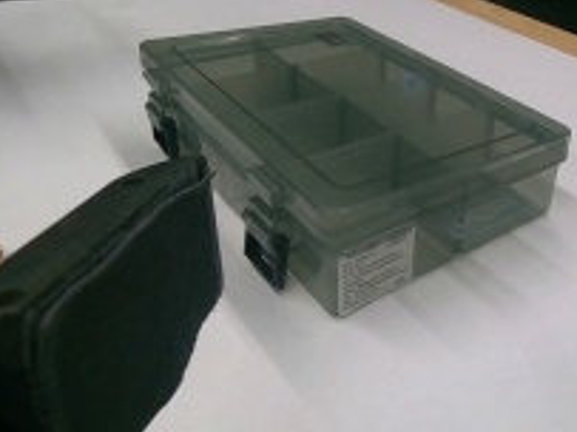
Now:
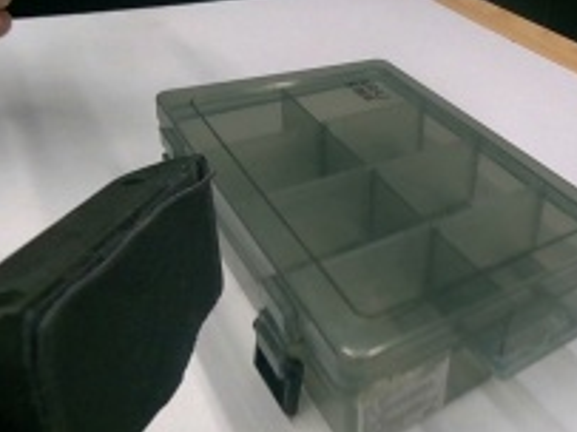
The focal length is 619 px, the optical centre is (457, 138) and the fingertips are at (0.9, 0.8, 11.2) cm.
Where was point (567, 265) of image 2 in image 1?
[513, 159]
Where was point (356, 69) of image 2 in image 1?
[322, 25]
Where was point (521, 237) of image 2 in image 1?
[475, 141]
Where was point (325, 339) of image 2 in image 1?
[308, 202]
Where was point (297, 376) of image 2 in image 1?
[283, 249]
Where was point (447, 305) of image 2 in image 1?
[411, 180]
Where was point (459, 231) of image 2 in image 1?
[419, 137]
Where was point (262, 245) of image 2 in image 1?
[251, 146]
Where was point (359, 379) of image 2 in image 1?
[337, 234]
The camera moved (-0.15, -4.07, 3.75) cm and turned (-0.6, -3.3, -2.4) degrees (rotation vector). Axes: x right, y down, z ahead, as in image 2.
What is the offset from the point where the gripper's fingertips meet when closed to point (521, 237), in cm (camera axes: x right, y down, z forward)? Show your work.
Match in image 1: (475, 141)
Lens distortion: small
Without the rotation = (475, 141) rotated by (0.6, 3.3, 2.4) degrees = (511, 136)
Shift in y = 136 - 237 = -101 px
Pixels from centre = 136 - 138 = -2 px
Depth = (focal length * move down - pixels from centre * move ahead) / shift = (619 * (-4.07) - (-2) * 3.75) / (-101) = (-2519.33 - (-7.5)) / (-101) = -2511.83 / (-101) = 24.9 cm
Right of the camera = (x - centre x) * depth / focal length = (521 - 457) * 24.9 / 619 = 2.6 cm
Down from the camera = (y - centre y) * depth / focal length = (237 - 138) * 24.9 / 619 = 4.0 cm
From the fingertips = (right, down, depth) - fingertips = (2.6, 4.0, 24.9) - (0.9, 0.8, 11.2) = (1.7, 3.2, 13.7) cm
Is that point where the fingertips would close? no
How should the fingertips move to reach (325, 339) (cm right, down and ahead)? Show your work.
Match in image 1: (308, 202)
Lens distortion: small
Without the rotation = (308, 202) rotated by (0.6, 3.3, 2.4) degrees = (343, 189)
Shift in y = 189 - 339 = -150 px
Pixels from centre = 189 - 138 = 51 px
Depth = (focal length * move down - pixels from centre * move ahead) / shift = (619 * (-4.07) - 51 * 3.75) / (-150) = (-2519.33 - 191.25) / (-150) = -2710.58 / (-150) = 18.1 cm
Right of the camera = (x - centre x) * depth / focal length = (325 - 457) * 18.1 / 619 = -3.9 cm
Down from the camera = (y - centre y) * depth / focal length = (339 - 138) * 18.1 / 619 = 5.9 cm
From the fingertips = (right, down, depth) - fingertips = (-3.9, 5.9, 18.1) - (0.9, 0.8, 11.2) = (-4.8, 5.1, 6.9) cm
Is that point where the fingertips would close? no
